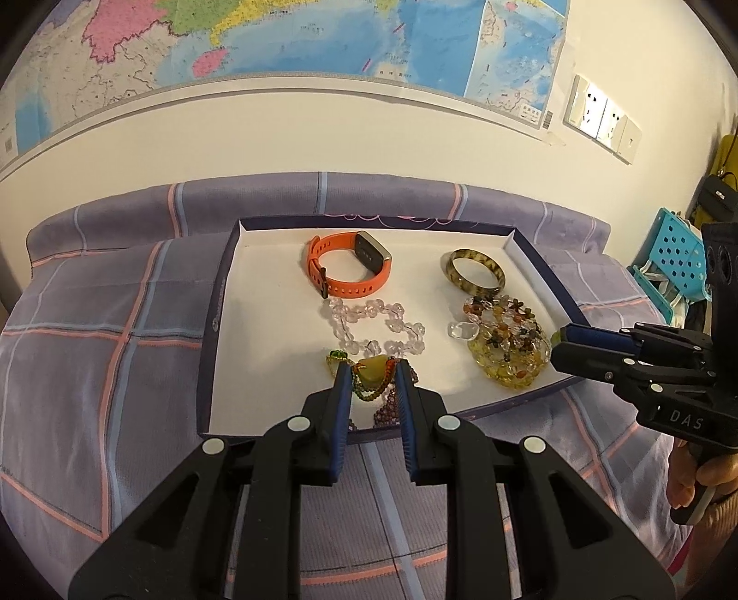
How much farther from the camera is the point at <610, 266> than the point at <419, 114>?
9.3 cm.
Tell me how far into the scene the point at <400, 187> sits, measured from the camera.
30.7 cm.
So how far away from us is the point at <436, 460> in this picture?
6.8 cm.
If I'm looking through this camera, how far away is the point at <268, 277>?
21.6 cm.
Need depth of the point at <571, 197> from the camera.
38.5 cm.
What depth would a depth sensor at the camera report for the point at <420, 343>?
19.4 cm.
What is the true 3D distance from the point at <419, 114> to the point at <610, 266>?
39.9 cm.
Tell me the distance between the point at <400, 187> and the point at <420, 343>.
19.4 cm.
